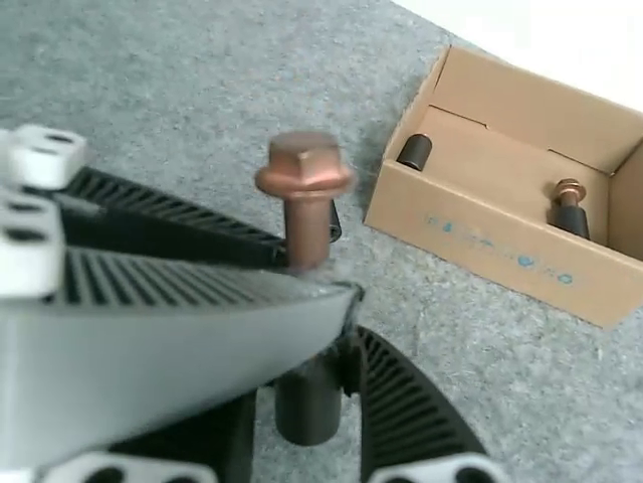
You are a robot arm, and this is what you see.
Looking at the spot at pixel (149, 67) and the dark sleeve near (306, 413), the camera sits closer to the dark sleeve near (306, 413).
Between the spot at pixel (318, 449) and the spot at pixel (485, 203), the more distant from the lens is the spot at pixel (485, 203).
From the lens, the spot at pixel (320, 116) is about 354 mm away.
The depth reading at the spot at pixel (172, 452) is 76 mm.
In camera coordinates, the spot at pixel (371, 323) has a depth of 240 mm.
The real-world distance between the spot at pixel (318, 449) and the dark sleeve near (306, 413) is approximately 88 mm.
